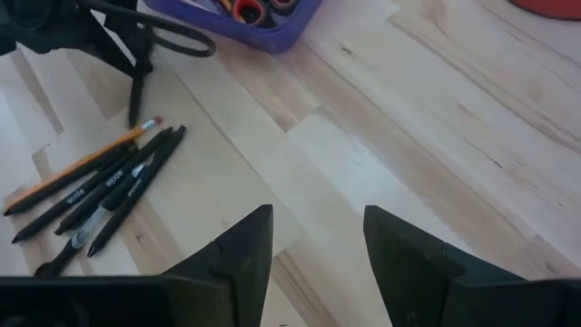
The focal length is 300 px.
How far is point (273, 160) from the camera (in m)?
0.27
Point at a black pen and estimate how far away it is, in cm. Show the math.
Position in the image: (164, 153)
Edge pixels: (90, 256), (182, 126)
Span in the image = √((182 − 90)² + (256 − 126)²) = 159 px
True span ≈ 14.6 cm
Distance = focal length × true span ÷ span in the image = 300 × 14.6 ÷ 159 = 27.5 cm
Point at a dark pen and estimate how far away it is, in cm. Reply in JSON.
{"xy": [83, 190], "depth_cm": 28.7}
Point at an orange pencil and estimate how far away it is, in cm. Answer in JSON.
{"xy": [148, 125], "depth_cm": 30.3}
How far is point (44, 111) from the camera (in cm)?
33.5
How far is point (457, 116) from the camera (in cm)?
25.5
